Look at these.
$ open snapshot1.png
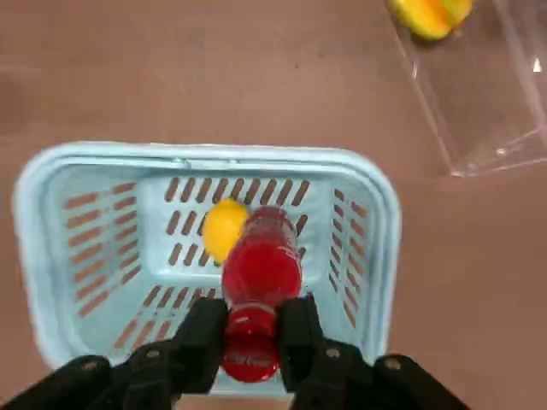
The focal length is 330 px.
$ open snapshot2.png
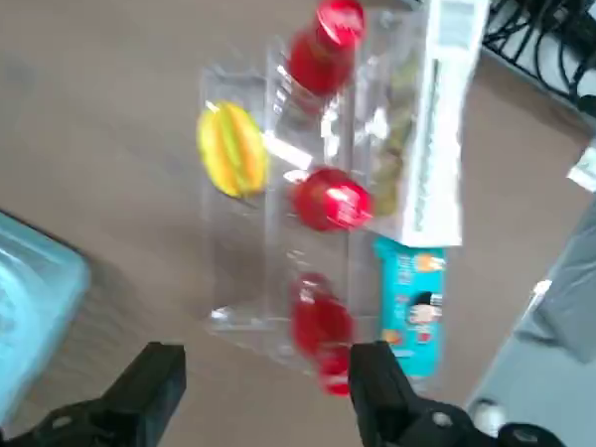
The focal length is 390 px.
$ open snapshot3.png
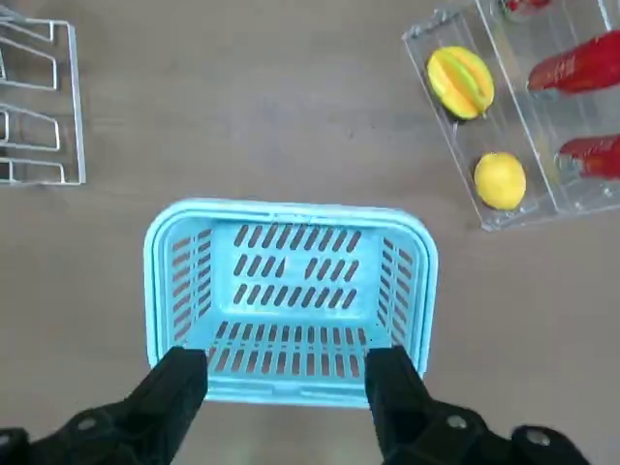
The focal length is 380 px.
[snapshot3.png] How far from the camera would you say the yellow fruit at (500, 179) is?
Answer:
0.510 m
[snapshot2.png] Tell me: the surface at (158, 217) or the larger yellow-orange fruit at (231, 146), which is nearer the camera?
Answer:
The larger yellow-orange fruit at (231, 146)
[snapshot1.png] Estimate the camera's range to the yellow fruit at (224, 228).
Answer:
0.401 m
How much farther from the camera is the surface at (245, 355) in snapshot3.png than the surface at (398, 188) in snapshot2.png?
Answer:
0.247 m
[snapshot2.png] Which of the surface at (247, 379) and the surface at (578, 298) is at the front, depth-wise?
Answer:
The surface at (247, 379)
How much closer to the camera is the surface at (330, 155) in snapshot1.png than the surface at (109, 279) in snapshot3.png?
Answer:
0.340 m
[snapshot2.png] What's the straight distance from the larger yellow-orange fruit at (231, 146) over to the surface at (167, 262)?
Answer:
0.175 m
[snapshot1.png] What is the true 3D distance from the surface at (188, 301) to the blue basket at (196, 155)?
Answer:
0.236 m
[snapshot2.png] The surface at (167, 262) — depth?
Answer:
0.472 m
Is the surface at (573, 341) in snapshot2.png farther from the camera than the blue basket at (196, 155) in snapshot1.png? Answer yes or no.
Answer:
Yes
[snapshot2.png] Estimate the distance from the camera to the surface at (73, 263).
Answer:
0.433 m
